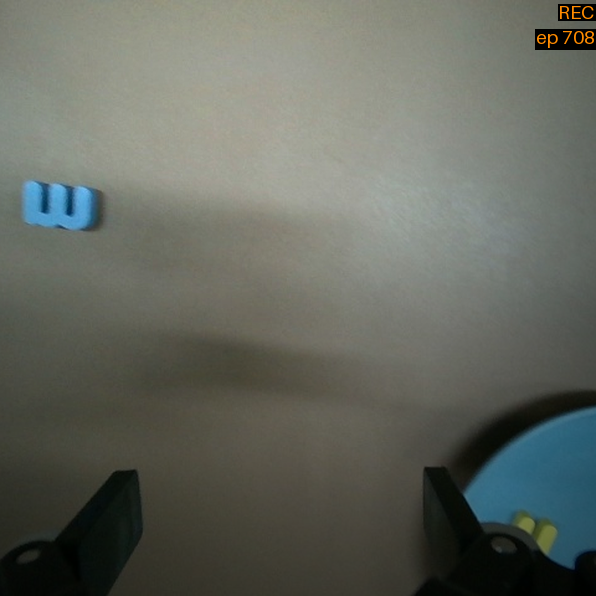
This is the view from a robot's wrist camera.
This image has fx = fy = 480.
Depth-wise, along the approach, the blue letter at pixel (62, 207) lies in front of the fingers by eleven centimetres.
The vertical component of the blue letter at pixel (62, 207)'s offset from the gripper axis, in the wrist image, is ten centimetres up.
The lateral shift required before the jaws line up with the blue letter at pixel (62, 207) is thirteen centimetres to the left.
